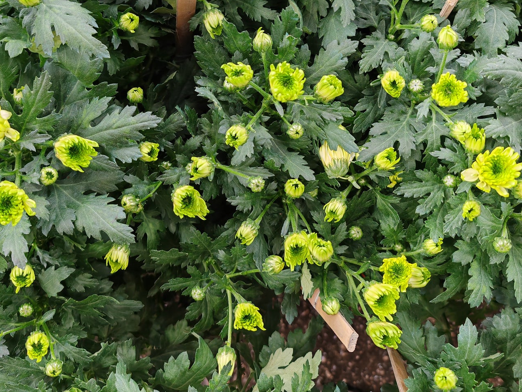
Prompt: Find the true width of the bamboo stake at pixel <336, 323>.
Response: 19 millimeters

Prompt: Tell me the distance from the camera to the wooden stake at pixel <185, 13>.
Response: 905 millimeters

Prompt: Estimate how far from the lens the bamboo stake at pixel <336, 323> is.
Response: 829 millimeters

